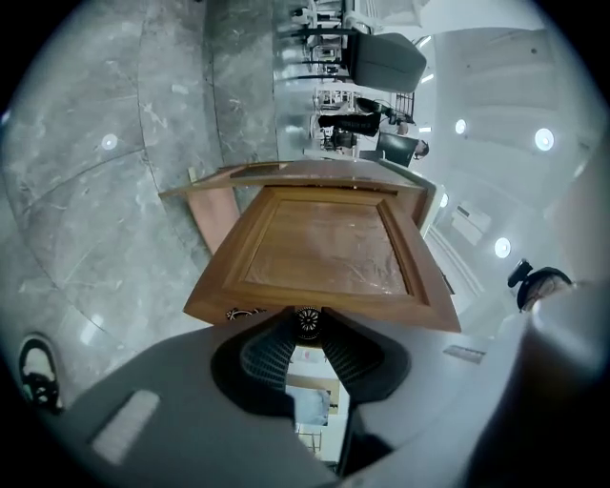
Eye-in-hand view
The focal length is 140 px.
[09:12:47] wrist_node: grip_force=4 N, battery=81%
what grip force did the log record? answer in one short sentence the log recorded a grip force of 4 N.
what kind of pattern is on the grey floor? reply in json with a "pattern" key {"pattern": "marble-like veining"}
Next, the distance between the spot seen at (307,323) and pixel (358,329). 43 mm
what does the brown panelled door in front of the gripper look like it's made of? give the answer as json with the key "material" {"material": "wood"}
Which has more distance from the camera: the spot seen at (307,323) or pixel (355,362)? the spot seen at (307,323)
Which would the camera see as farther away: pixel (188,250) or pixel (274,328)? pixel (188,250)
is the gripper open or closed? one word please closed
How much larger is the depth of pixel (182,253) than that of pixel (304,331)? 362 mm
